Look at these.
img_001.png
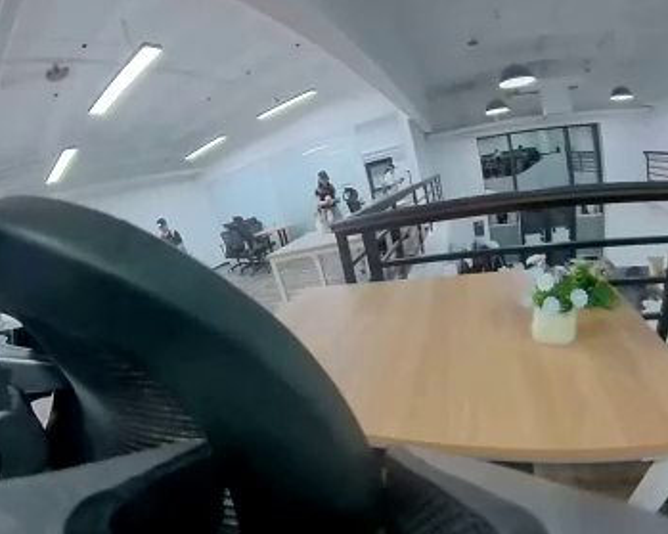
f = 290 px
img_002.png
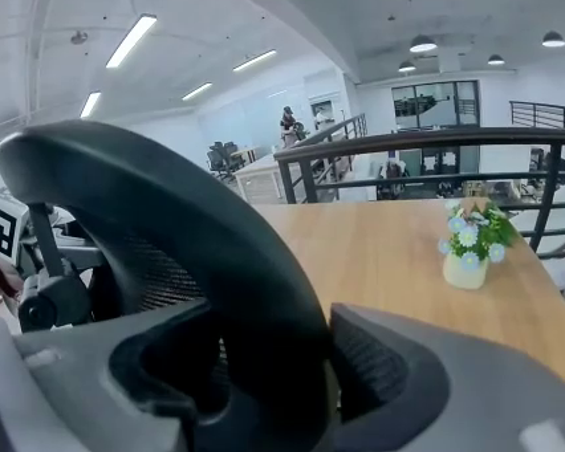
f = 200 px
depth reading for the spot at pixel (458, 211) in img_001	126 cm
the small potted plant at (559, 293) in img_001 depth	54 cm
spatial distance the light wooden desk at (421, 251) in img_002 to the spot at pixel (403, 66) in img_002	719 cm
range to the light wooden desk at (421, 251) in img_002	55 cm
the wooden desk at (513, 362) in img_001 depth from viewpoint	57 cm
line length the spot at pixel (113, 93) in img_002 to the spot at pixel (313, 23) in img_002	553 cm
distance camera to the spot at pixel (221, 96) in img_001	483 cm
